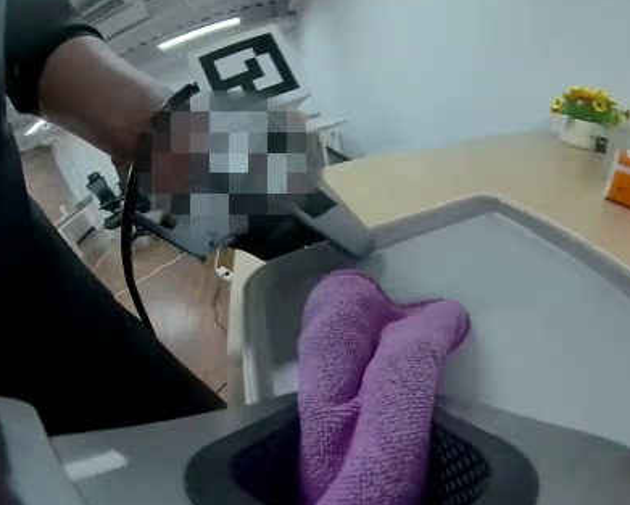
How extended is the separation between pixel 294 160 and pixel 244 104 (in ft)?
0.159

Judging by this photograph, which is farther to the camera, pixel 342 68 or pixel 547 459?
pixel 342 68

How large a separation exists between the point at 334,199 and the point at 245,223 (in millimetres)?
67

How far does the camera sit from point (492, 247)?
0.568 feet

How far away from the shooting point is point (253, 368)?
0.129 metres

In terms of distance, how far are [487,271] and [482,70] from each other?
1167 millimetres

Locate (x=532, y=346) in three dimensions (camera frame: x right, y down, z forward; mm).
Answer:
(124, 54, 99)

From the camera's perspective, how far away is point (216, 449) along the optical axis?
54 mm

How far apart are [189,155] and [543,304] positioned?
0.844 feet

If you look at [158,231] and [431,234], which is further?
[431,234]

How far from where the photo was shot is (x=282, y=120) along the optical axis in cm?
15.2

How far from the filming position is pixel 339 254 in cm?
20.7

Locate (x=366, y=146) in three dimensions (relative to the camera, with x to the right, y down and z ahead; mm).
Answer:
(498, -1104, 2372)

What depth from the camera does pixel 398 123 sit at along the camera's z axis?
1638mm

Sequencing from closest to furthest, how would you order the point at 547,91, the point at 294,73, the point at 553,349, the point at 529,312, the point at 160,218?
1. the point at 553,349
2. the point at 529,312
3. the point at 294,73
4. the point at 160,218
5. the point at 547,91

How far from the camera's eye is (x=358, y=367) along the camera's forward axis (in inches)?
3.24

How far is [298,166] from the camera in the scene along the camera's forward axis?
166 mm
